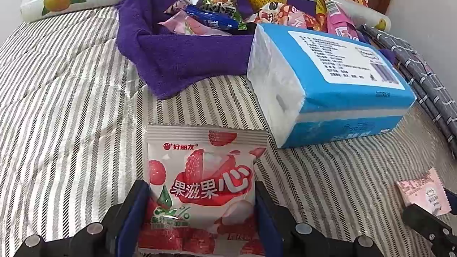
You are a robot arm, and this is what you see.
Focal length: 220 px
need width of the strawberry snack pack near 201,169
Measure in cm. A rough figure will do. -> 5 cm
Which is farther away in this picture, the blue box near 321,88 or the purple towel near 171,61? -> The purple towel
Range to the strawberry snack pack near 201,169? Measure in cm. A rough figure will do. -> 11 cm
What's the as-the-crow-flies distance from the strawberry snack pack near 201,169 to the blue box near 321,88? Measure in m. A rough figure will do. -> 0.08 m
